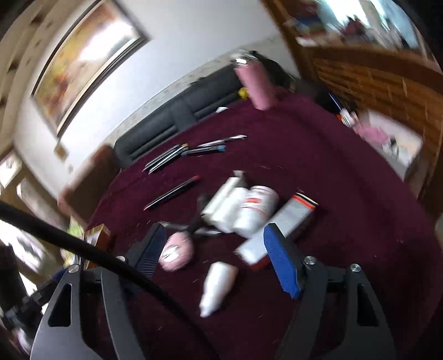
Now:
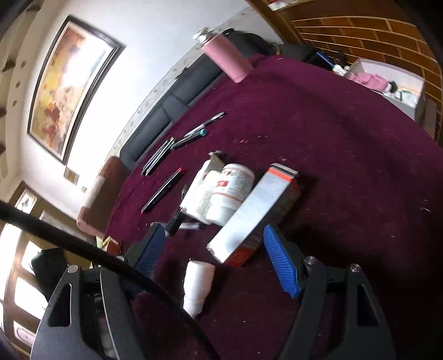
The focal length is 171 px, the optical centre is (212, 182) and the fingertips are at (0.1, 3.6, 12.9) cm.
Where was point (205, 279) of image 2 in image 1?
[228, 280]
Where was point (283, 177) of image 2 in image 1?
[307, 205]
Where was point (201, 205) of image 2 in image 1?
[228, 215]
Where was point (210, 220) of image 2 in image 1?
[237, 229]
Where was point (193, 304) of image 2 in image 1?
[212, 301]
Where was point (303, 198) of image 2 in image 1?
[314, 224]
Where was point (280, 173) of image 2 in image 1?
[304, 201]
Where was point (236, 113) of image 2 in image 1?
[257, 139]
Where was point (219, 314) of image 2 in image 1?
[237, 311]
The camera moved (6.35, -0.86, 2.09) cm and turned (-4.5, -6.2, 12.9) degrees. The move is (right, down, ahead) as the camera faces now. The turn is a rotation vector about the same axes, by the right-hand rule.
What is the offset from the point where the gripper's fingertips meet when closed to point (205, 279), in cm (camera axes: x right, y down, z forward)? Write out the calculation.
Same point in image 1: (228, 280)
Lens distortion: too large to triangulate
Depth ≈ 14.6 cm
Right of the camera ≈ -0.7 cm
Down from the camera ≈ 9.5 cm
Offset = (right, down, depth) − fingertips = (-0.7, 9.5, 14.6) − (0.1, 3.6, 12.9) = (-0.8, 5.9, 1.7) cm
Between the fingers? no
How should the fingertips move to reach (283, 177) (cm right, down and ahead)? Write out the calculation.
Same point in image 1: (307, 205)
Lens distortion: too large to triangulate
Depth ≈ 13.1 cm
Right of the camera ≈ 5.8 cm
Down from the camera ≈ -0.3 cm
Offset = (right, down, depth) − fingertips = (5.8, -0.3, 13.1) − (0.1, 3.6, 12.9) = (5.7, -3.9, 0.2) cm
Between the fingers? no
